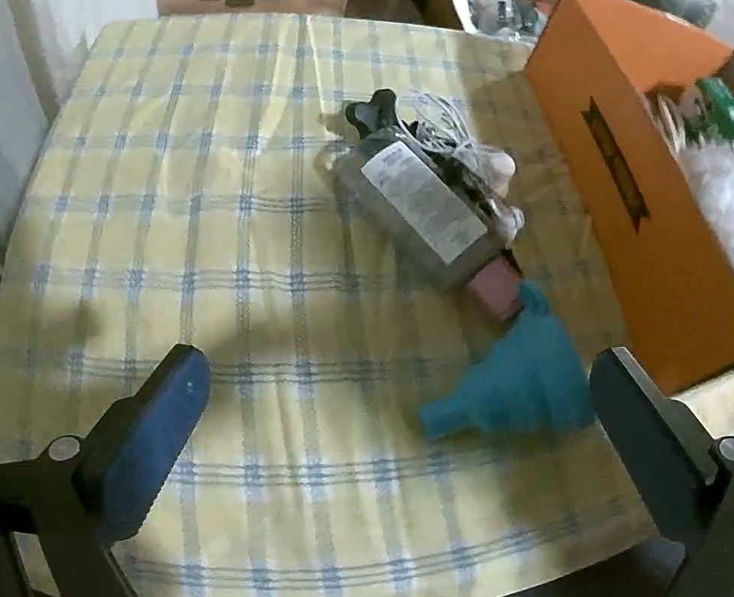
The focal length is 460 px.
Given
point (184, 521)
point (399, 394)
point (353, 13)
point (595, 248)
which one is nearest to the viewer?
point (184, 521)

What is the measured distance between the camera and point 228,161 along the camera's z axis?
25.7cm

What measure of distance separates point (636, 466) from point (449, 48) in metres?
0.356

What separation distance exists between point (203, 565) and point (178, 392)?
0.124 m

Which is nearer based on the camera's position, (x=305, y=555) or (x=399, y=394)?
(x=305, y=555)

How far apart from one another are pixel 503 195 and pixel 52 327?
26.9cm

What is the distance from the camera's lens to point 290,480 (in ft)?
0.634

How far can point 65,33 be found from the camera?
26.2 centimetres

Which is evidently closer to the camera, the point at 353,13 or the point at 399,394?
the point at 399,394

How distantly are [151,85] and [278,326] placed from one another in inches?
7.68

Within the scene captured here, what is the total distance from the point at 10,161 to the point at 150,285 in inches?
11.60

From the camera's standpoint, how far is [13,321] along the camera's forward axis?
196 mm

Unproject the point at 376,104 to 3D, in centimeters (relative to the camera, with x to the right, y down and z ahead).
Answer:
(0.5, -11.6, 26.2)

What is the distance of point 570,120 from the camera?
0.292 meters

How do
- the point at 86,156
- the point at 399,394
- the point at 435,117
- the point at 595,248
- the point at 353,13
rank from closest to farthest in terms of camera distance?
1. the point at 399,394
2. the point at 86,156
3. the point at 595,248
4. the point at 435,117
5. the point at 353,13

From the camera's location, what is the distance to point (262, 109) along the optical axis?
0.278 meters

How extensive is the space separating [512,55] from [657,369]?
0.956 feet

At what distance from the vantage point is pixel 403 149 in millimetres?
240

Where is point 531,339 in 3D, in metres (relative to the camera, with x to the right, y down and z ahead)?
(0.069, 0.019, 0.188)

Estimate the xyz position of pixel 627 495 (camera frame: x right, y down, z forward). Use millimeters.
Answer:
(135, 113, 207)

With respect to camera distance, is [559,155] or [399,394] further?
[559,155]

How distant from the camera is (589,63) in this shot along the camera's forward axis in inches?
10.06

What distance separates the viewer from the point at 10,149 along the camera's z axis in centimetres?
33.3
